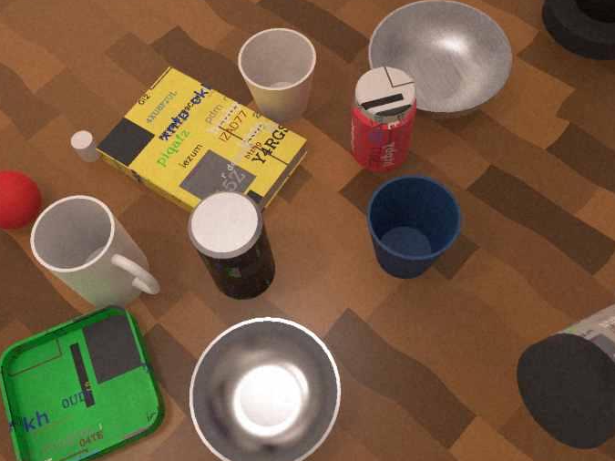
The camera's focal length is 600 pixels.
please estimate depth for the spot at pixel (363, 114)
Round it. It's about 59 centimetres away.
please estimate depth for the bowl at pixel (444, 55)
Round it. The depth is 74 centimetres.
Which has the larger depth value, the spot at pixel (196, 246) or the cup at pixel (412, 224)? The cup at pixel (412, 224) is further away.
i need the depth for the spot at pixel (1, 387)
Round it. Close to 57 centimetres.
